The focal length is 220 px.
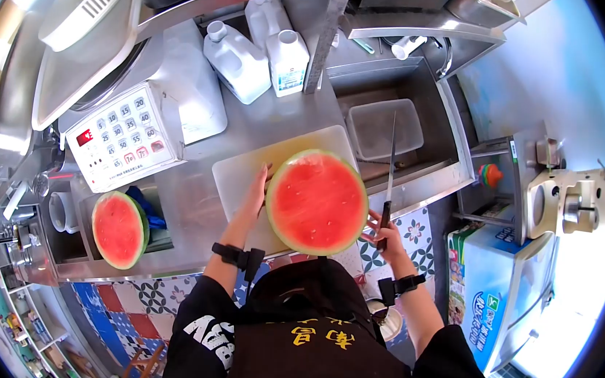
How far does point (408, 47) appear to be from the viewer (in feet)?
1.758

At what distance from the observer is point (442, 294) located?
1545mm

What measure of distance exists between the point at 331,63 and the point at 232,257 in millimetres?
628

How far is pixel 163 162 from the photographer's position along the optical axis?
26.9 centimetres

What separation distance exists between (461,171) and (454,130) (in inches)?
5.87

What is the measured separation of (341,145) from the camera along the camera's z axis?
0.604 meters

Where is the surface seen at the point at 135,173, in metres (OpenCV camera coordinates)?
(-0.249, -0.019, 0.265)

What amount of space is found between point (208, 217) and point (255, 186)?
0.892 feet

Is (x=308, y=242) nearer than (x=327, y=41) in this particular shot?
No

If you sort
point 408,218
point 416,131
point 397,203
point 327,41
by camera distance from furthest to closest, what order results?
1. point 408,218
2. point 416,131
3. point 397,203
4. point 327,41

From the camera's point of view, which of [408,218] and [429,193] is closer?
[429,193]

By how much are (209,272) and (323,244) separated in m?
0.249

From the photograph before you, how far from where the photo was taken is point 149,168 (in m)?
0.268

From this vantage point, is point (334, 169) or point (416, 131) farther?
point (416, 131)

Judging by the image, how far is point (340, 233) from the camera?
493 millimetres

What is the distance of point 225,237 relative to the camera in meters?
0.400

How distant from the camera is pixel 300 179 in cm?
49.1

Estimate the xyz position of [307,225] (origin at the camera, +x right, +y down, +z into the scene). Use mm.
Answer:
(12, 81, 486)

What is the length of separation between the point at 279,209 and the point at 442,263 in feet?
5.631

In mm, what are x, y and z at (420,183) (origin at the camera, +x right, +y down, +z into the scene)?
(383, -13, 654)

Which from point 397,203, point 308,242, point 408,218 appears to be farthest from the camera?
point 408,218

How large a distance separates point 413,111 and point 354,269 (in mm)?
1119

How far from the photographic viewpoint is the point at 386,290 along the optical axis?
447mm
